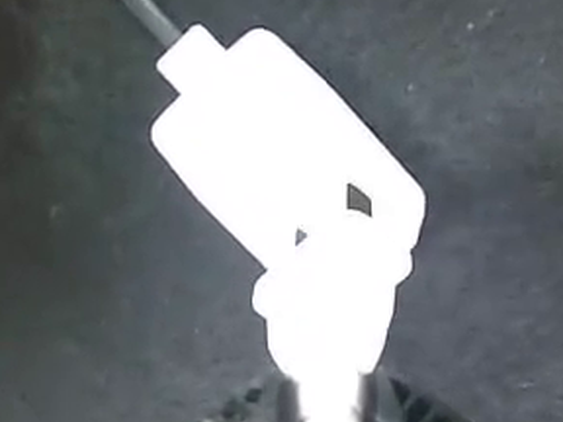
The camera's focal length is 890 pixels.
Tell which is farther away: the two-prong plug at (327, 315) or point (114, 331). Use a full sentence.
Answer:
Of the two-prong plug at (327, 315) and point (114, 331), the more distant from the viewpoint is point (114, 331).
Camera distance of the outlet socket at (282, 147)? Roughly is fine. Use a full sentence.
Answer:
The outlet socket at (282, 147) appears at a camera distance of 16 cm.
Work out how far the outlet socket at (282, 147) is from the two-prong plug at (327, 315). Roughly is fine. Reply in plain English.
Answer:
Straight-line distance, the outlet socket at (282, 147) to the two-prong plug at (327, 315): 4 cm.
Out of point (458, 225) and point (42, 397), which one is the farther away? Use a full sentence.
Answer:
Comparing point (458, 225) with point (42, 397), the object at greater depth is point (42, 397).
Straight-line distance, point (114, 331) to point (2, 301)? Roughly is fine. Use a full sentence.
Answer:
Measured point to point, point (114, 331) and point (2, 301) are 3 cm apart.
Can you tell how far point (120, 219) is from the camera? Roughly is fine. Use a full sentence.
Answer:
From where the picture was taken, point (120, 219) is about 20 cm away.
